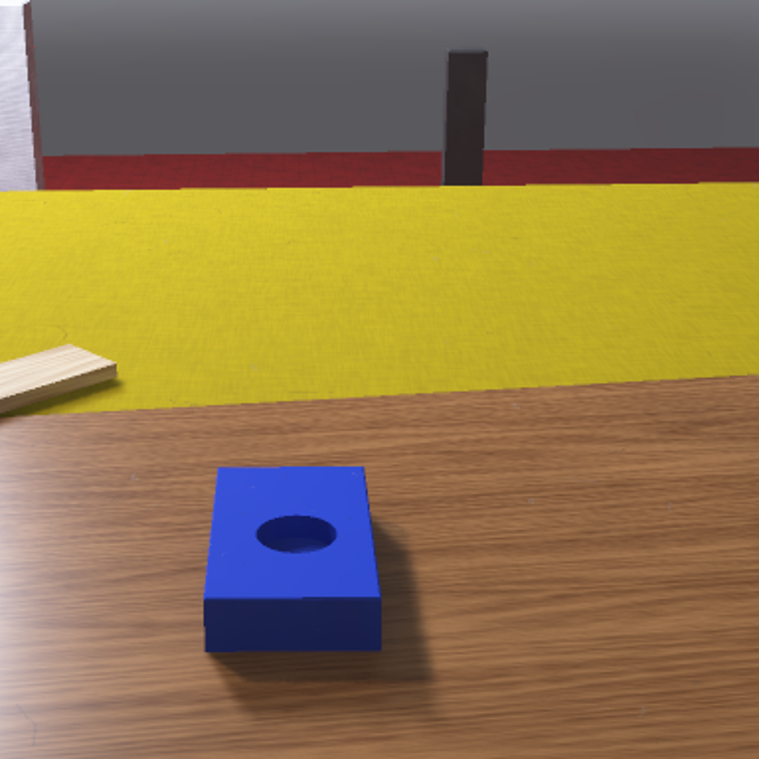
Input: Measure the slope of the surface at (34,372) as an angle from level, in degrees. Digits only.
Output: 0
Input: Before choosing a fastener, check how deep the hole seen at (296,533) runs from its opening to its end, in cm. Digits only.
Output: 0.6
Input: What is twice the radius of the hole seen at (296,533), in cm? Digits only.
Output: 2.0
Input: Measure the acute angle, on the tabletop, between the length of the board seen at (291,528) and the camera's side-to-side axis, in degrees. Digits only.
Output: 86
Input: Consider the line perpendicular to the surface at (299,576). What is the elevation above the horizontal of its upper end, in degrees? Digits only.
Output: 90
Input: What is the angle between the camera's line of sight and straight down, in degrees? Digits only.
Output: 69
